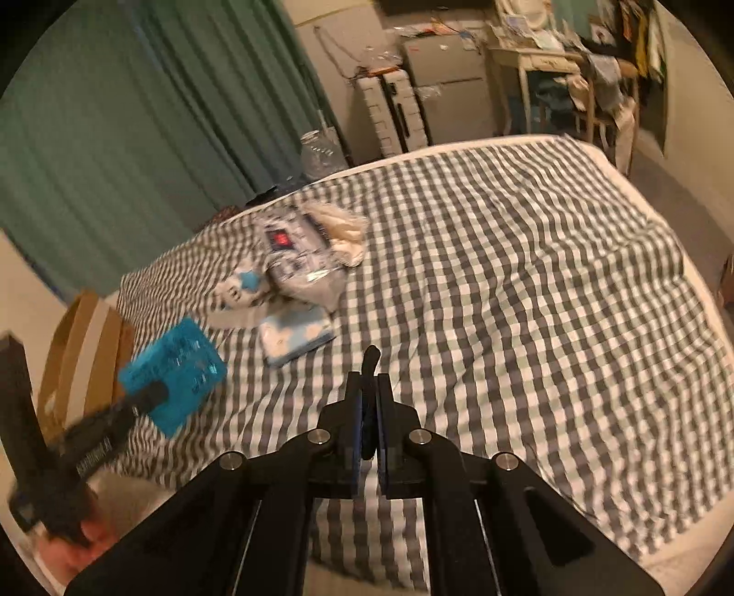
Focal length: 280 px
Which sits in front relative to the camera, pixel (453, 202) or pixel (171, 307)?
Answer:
Should be pixel (453, 202).
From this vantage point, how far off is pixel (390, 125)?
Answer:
Looks like 120.0 cm.
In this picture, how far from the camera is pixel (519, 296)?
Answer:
Roughly 21.0 cm from the viewpoint.
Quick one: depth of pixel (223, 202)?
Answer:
Close to 157.3 cm.
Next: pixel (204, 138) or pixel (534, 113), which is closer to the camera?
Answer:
Pixel (534, 113) is in front.
